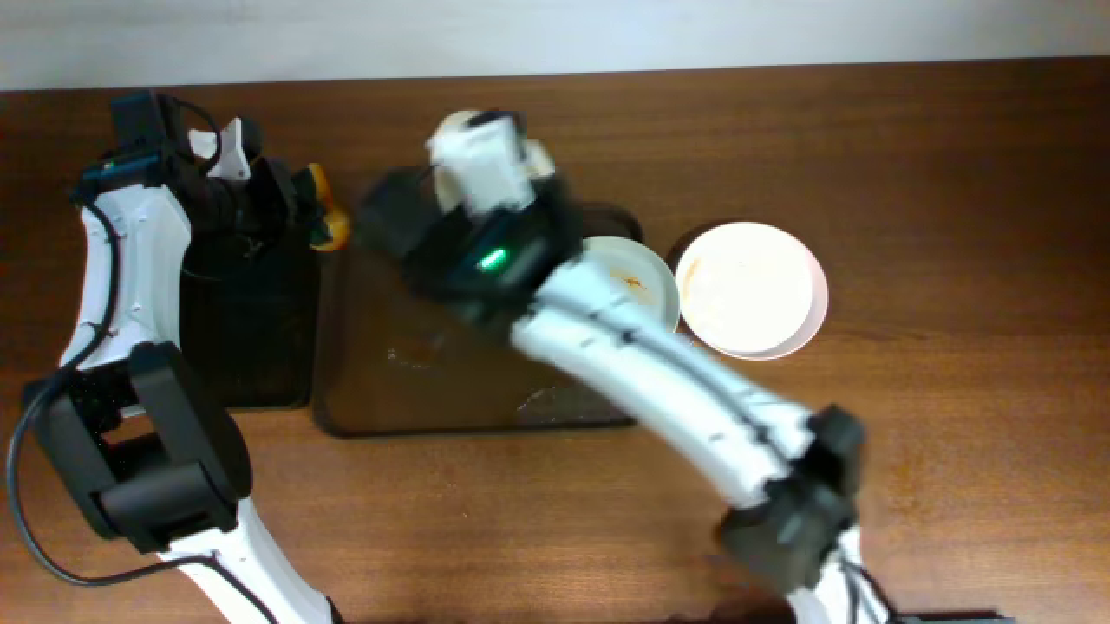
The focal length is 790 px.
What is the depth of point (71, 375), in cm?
48.3
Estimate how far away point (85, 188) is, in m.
0.611
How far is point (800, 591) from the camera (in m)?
0.539
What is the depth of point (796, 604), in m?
0.608
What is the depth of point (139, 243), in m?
0.564
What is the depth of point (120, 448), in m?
0.519
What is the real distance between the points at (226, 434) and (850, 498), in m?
0.420
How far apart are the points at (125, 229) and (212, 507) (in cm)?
21.3
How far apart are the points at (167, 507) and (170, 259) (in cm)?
18.7
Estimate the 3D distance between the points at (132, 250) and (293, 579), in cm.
29.3
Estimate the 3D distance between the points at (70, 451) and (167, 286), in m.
0.134
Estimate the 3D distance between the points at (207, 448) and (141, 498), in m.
0.055
